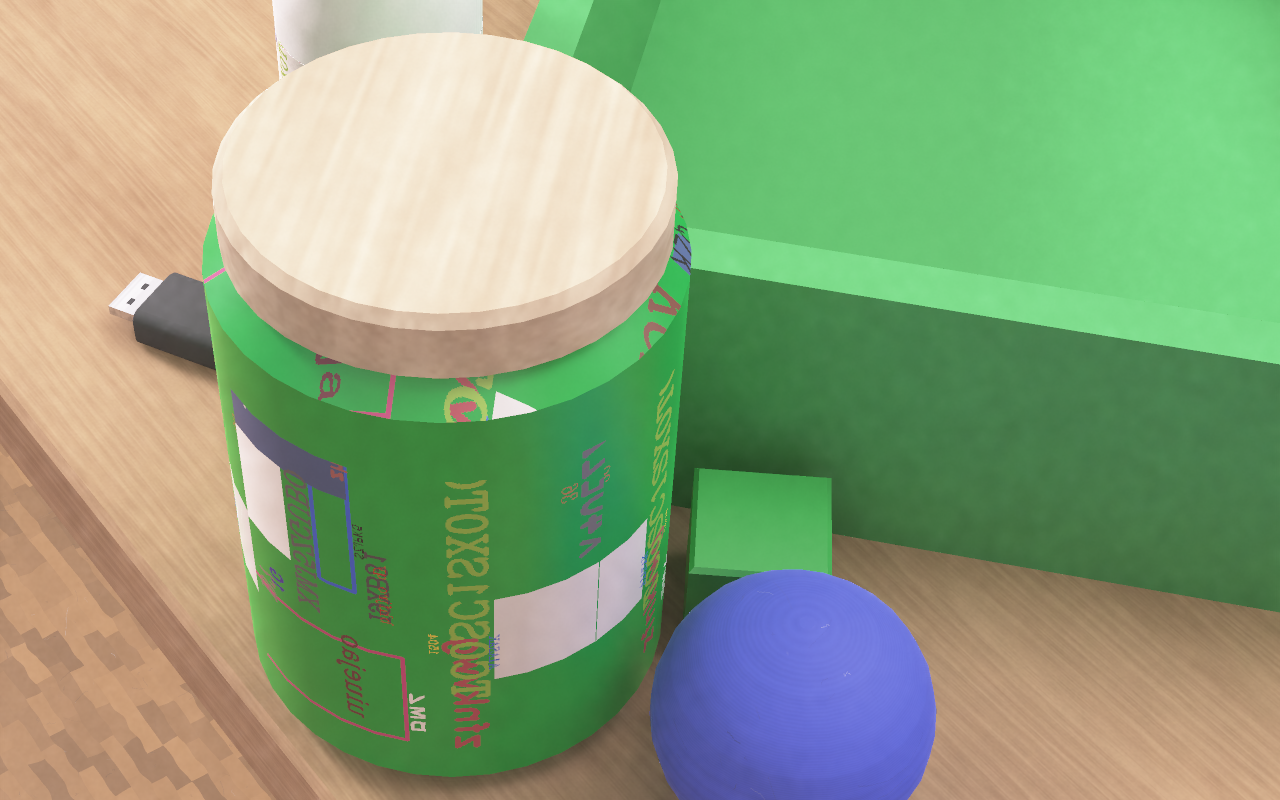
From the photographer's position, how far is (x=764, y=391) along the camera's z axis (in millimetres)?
450

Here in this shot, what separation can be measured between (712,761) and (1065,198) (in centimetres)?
24.1

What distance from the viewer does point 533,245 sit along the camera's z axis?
0.347 meters

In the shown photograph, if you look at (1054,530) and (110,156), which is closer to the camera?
(1054,530)

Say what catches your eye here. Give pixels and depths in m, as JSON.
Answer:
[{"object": "jar", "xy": [450, 393], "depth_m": 0.344}]

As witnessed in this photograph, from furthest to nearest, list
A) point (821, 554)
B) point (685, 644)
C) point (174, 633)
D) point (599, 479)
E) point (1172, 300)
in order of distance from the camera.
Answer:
point (1172, 300), point (174, 633), point (821, 554), point (685, 644), point (599, 479)

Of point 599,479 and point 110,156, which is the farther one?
point 110,156

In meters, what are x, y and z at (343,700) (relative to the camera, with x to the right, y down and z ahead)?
(-0.059, 0.060, 0.408)

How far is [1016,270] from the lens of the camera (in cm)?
54.2

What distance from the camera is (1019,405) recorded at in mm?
438

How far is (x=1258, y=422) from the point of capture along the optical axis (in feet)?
1.404

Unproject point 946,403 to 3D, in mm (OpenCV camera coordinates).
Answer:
(66, 1, 442)

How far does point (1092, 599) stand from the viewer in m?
0.467

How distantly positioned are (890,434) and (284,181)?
15.8 cm

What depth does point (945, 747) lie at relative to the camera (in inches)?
17.20

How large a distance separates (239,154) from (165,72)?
0.245m

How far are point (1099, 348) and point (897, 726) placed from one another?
0.094m

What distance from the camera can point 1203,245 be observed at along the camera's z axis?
55.2cm
